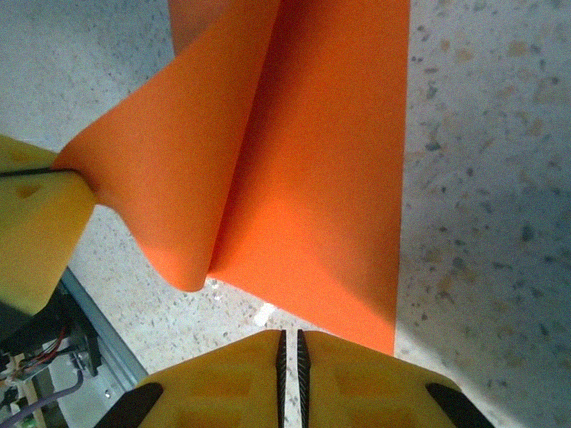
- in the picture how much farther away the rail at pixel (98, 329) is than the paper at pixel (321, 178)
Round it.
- ~26 cm.
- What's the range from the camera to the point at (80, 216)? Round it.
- ~11 cm.
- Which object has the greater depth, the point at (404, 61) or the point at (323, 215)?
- The point at (323, 215).
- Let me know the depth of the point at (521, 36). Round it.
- ~6 cm.
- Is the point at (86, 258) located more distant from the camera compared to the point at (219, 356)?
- Yes.
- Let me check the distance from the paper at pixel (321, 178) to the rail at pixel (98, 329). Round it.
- ~35 cm.
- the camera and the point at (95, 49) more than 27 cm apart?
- No.
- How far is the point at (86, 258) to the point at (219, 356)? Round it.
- ~30 cm.
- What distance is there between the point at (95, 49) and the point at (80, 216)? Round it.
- ~13 cm.
